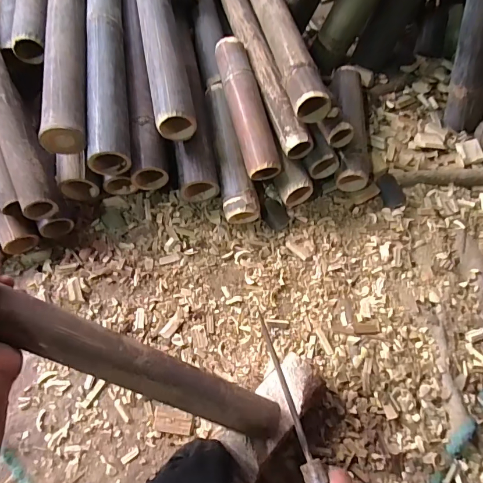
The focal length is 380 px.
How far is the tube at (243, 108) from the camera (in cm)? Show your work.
Edge pixels: (224, 37), (267, 179)
Actual size ≈ 25.8 cm
Size in pixels = sqrt((267 - 224)^2 + (179 - 37)^2) = 148 px
Distance = focal length * actual size / size in pixels = 380 * 25.8 / 148 = 66.2 cm
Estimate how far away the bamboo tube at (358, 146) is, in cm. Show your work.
Edge pixels: (347, 67), (354, 191)
Actual size ≈ 23.6 cm
Size in pixels = sqrt((354 - 347)^2 + (191 - 67)^2) = 124 px
Distance = focal length * actual size / size in pixels = 380 * 23.6 / 124 = 72.3 cm
